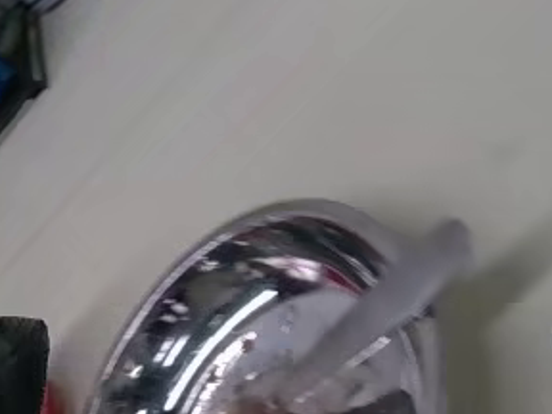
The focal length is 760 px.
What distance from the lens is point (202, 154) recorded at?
33.6cm

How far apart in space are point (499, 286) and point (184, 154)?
0.188m

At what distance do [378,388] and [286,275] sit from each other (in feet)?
0.183

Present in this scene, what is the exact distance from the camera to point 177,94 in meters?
0.383

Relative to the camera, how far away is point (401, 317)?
0.179 meters

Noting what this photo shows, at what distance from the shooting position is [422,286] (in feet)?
0.579

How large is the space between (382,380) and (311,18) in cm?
19.1

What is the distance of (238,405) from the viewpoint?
0.222 meters

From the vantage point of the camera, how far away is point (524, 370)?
174 mm

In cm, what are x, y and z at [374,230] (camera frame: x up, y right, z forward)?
(-0.7, 2.6, 19.9)

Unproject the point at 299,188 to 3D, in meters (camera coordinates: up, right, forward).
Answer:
(0.006, 0.009, 0.274)

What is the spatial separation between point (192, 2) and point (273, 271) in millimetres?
238

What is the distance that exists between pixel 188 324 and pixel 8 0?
1.520 feet

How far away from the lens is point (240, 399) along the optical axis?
0.223 m

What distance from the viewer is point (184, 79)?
386mm

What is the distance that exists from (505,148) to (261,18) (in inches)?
7.06

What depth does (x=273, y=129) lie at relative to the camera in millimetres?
307

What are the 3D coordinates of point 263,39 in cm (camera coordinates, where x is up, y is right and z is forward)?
(7.5, -0.6, 35.1)
